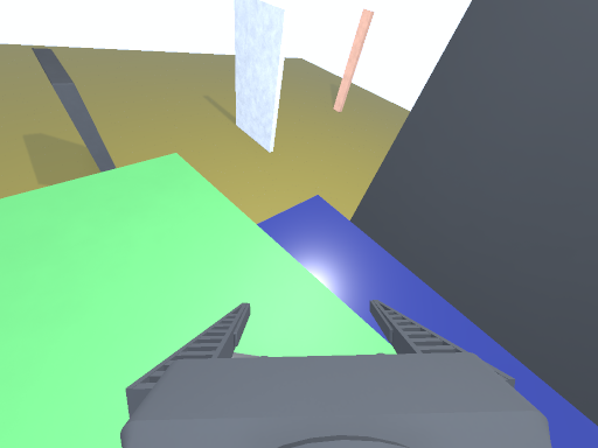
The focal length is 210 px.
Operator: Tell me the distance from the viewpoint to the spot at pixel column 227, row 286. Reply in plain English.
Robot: 256 mm.
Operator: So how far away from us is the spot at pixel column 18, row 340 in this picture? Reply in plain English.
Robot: That's 188 mm.
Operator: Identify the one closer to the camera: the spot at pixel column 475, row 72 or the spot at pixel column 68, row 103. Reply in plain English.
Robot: Looks like the spot at pixel column 475, row 72.
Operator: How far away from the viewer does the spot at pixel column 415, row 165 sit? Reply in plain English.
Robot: The depth is 521 mm.
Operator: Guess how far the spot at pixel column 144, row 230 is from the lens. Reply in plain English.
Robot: It's about 284 mm away.
